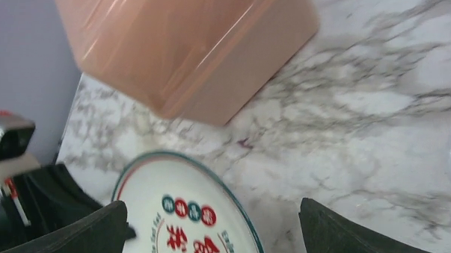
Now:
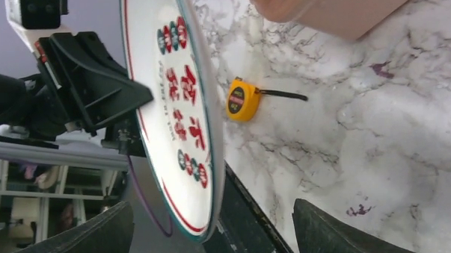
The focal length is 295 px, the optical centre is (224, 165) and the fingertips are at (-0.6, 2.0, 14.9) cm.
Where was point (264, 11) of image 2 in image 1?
[157, 113]
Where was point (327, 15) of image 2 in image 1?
[201, 112]
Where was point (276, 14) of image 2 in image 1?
[166, 115]
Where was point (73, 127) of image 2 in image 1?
out of view
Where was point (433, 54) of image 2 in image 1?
[272, 130]
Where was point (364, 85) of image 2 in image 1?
[236, 155]
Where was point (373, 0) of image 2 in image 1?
[228, 101]
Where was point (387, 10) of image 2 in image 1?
[238, 105]
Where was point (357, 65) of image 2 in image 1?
[228, 142]
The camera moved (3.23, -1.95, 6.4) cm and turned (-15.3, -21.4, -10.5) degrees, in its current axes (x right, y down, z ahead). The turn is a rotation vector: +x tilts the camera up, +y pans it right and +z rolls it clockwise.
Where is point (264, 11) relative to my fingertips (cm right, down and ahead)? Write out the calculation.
In image 1: (157, 113)
Lens distortion: small
Corrected for the turn = (157, 113) rotated by (15.3, 21.4, 10.5) degrees = (287, 24)
Disparity in x = 287 - 264 = 23 px
Pixels from centre = 287 - 224 = 63 px
Depth = (focal length * move right - pixels from centre * move ahead) / disparity = (295 * 3.23 - 63 * 6.4) / 23 = (952.85 - 403.2) / 23 = 549.65 / 23 = 23.9 cm
Right of the camera ~ 3.2 cm
Down from the camera ~ -12.7 cm
Offset = (right, down, depth) - fingertips = (3.2, -12.7, 23.9) - (-0.6, 2.0, 14.9) = (3.8, -14.7, 9.0) cm
Between the fingers? no
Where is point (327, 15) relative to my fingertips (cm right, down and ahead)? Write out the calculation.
In image 1: (201, 112)
Lens distortion: small, but the parallax is too slight for a reliable depth
Estimated depth ~ 24.5 cm
Right of the camera ~ 8.6 cm
Down from the camera ~ -12.7 cm
Offset = (right, down, depth) - fingertips = (8.6, -12.7, 24.5) - (-0.6, 2.0, 14.9) = (9.2, -14.7, 9.6) cm
Between the fingers? no
